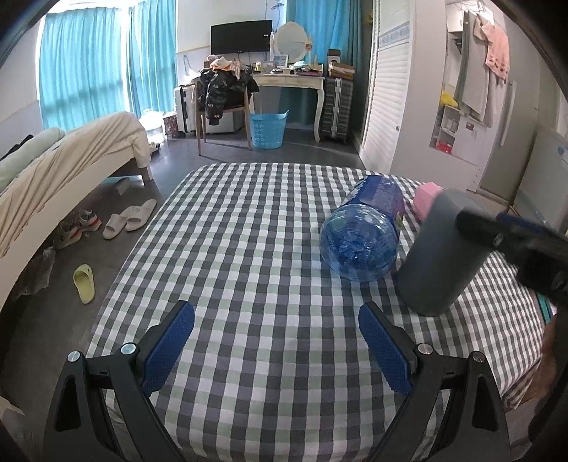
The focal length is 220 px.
Q1. Which is nearer in depth, point (313, 293) or point (232, 141)? Tell me briefly.
A1. It looks like point (313, 293) is nearer.

Q2. How far is point (336, 155) from point (232, 141)? Answer in centimetres. Tell me briefly.
A2. They're about 101.2 centimetres apart.

Q3. Is the gap between the camera and point (438, 197) smaller than 20 centimetres?
A3. yes

